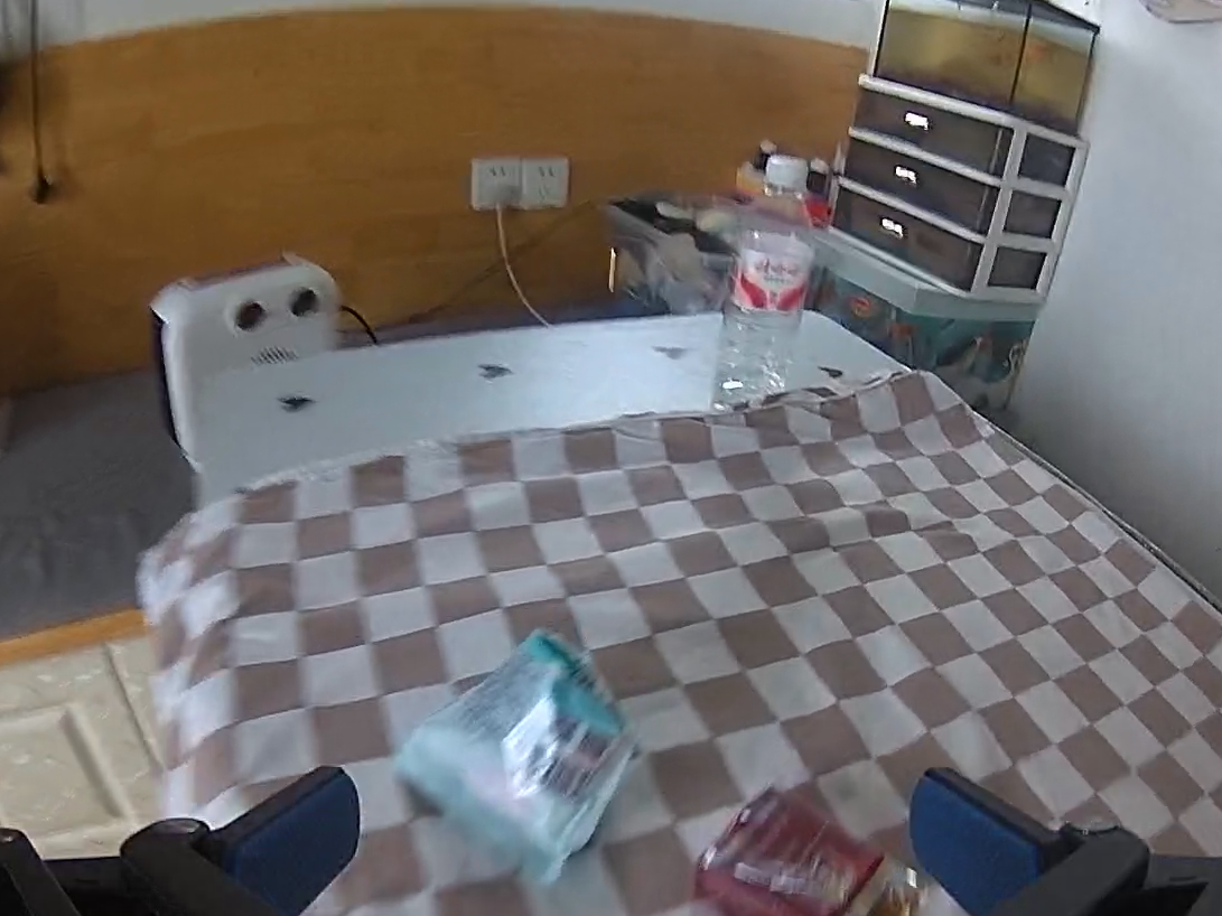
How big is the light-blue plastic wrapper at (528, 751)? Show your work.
Actual size ~ 8.8 cm
Endpoints: (465, 828), (595, 673)
Size in pixels = sqrt((595 - 465)**2 + (828 - 673)**2) = 202 px
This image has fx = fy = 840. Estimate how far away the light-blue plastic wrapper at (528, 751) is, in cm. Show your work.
Distance from the camera = focal length * actual size / size in pixels = 840 * 8.8 / 202 = 36.6 cm
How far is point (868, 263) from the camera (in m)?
1.150
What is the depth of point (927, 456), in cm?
66.0
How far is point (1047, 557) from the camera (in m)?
0.569
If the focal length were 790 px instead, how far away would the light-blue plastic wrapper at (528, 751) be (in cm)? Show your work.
Distance from the camera = focal length * actual size / size in pixels = 790 * 8.8 / 202 = 34.4 cm
